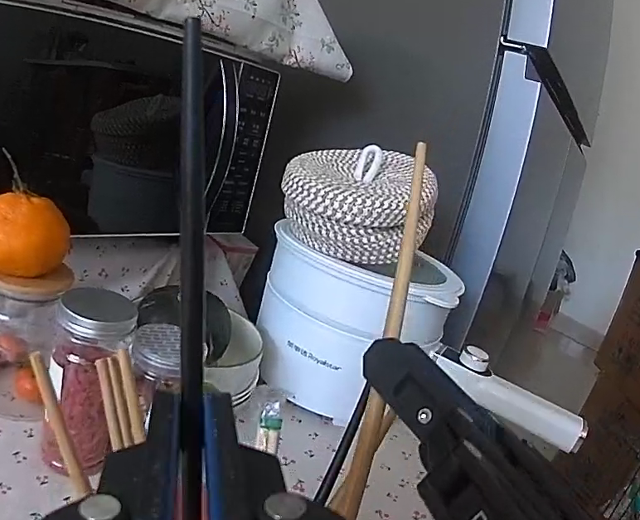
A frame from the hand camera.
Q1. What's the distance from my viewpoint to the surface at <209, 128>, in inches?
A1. Roughly 23.8 inches from the viewpoint.

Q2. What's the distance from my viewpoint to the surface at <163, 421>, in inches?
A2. Roughly 4.1 inches from the viewpoint.

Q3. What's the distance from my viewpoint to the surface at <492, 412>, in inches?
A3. Roughly 21.1 inches from the viewpoint.

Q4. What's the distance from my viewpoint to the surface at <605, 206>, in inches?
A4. Roughly 102.8 inches from the viewpoint.

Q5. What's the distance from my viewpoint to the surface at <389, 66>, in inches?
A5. Roughly 30.4 inches from the viewpoint.

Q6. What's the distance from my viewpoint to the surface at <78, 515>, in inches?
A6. Roughly 2.7 inches from the viewpoint.

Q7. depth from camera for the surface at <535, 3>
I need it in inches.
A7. It's 24.7 inches away.

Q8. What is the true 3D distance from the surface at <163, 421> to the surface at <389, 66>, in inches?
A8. Somewhere around 30.1 inches.

